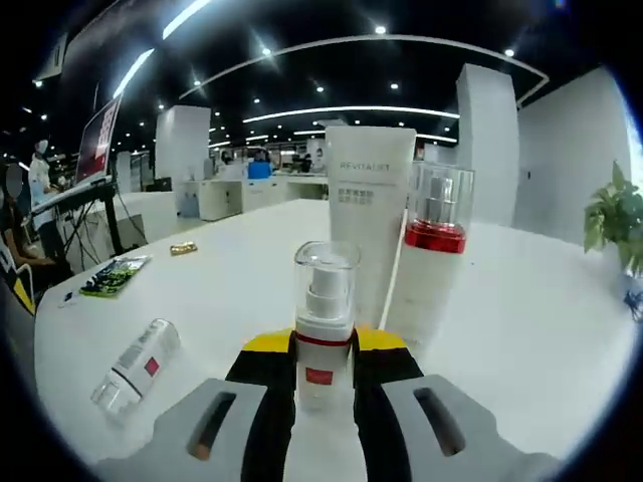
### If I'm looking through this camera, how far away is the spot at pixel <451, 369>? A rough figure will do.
0.14 meters

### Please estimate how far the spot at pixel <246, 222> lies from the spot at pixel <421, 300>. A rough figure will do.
0.58 meters

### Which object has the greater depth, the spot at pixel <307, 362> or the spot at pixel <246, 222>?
the spot at pixel <246, 222>

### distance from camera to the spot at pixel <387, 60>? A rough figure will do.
2.41 meters

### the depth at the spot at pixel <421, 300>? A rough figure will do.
0.11 meters

